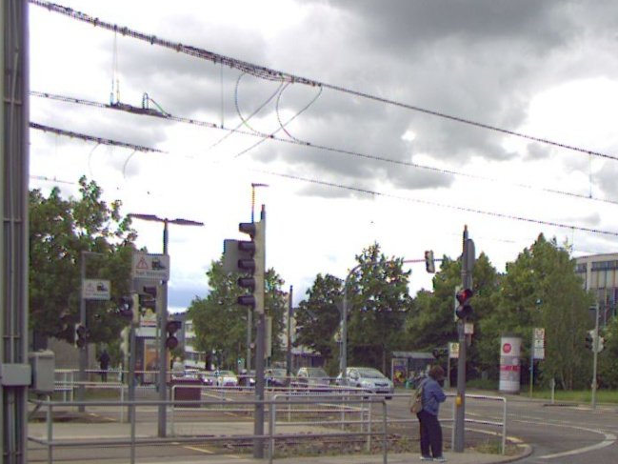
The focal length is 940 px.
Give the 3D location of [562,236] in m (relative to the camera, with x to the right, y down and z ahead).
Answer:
(16.84, 0.40, 62.92)

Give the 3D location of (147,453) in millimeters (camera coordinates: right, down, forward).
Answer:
(-2505, 3281, 14212)

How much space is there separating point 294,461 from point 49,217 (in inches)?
813

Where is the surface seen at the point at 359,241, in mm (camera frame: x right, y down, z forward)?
(4146, 802, 78079)

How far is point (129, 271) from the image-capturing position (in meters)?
18.0

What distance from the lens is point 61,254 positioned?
3091cm

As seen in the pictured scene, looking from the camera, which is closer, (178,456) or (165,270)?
(178,456)

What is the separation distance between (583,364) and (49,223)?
4242 cm

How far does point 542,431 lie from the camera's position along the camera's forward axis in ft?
69.1

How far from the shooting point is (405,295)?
252 feet

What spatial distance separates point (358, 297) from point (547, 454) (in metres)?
60.2

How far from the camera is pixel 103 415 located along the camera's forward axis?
20.9m

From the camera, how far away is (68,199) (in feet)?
106

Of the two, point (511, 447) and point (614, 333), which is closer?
point (511, 447)

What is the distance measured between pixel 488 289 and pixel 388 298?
8.18 m

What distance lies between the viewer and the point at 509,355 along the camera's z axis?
213ft

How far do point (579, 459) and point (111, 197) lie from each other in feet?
74.9

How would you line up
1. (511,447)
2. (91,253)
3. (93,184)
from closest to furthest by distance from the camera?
1. (511,447)
2. (91,253)
3. (93,184)

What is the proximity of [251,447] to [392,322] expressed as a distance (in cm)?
6374

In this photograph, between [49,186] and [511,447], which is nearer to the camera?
[511,447]

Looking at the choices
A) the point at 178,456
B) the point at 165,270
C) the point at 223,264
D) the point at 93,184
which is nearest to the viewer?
the point at 178,456

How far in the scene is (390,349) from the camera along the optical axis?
242 ft

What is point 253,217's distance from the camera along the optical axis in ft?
49.6
